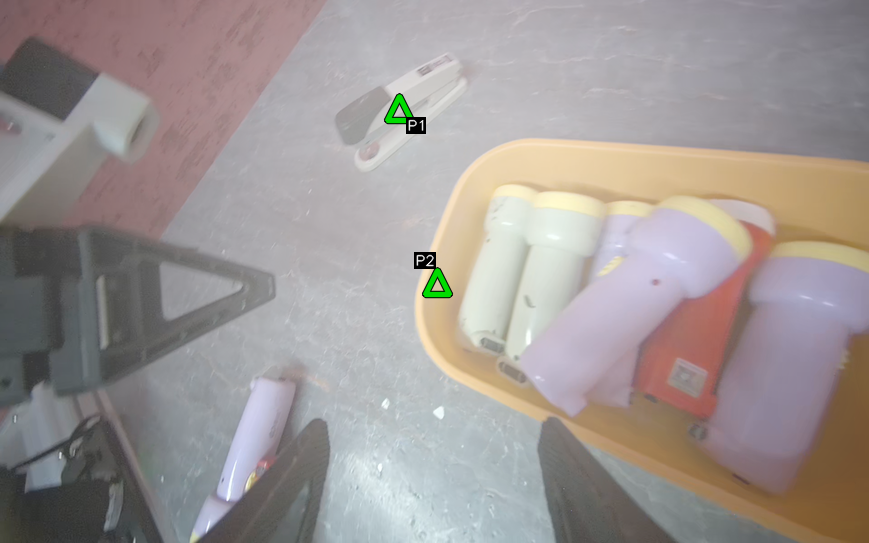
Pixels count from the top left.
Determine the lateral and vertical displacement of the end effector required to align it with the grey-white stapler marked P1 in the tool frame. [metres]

left: 0.034 meters, then up: 0.083 meters

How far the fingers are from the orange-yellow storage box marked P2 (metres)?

0.132 meters

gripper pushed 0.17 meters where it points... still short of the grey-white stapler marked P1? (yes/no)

yes

